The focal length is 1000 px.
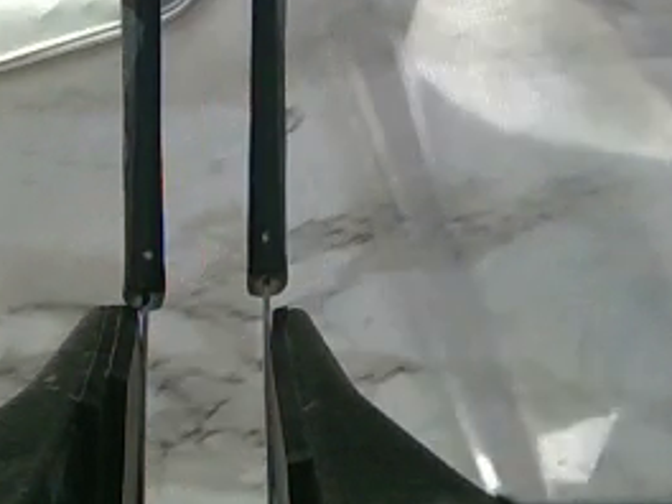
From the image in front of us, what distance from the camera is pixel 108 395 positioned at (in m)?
0.11

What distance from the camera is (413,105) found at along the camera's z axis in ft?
0.96

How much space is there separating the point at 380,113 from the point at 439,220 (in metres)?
0.04

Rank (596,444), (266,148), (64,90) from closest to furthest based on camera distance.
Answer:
1. (266,148)
2. (64,90)
3. (596,444)

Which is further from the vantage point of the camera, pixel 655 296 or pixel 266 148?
pixel 655 296

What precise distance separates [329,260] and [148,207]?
15.2 centimetres

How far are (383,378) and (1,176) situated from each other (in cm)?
13.0

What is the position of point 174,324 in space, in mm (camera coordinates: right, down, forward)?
(-49, 22, 301)

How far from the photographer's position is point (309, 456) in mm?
90

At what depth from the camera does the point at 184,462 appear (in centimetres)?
30.8

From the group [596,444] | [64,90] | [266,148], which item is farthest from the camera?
[596,444]

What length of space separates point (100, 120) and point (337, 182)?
0.07 meters

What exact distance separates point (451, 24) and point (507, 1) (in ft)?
0.06

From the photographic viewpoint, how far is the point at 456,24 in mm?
288

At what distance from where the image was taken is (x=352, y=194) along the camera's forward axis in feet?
0.97

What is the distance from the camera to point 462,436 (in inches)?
12.17

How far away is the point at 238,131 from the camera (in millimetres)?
291

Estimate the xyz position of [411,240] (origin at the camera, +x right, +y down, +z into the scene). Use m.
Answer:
(0.022, -0.004, 0.298)

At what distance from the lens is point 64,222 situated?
294 millimetres

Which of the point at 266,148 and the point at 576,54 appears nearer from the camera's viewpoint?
the point at 266,148

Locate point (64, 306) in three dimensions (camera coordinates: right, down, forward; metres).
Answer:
(-0.082, 0.017, 0.299)

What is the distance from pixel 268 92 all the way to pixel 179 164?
14.0 cm

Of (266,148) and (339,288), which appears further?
(339,288)
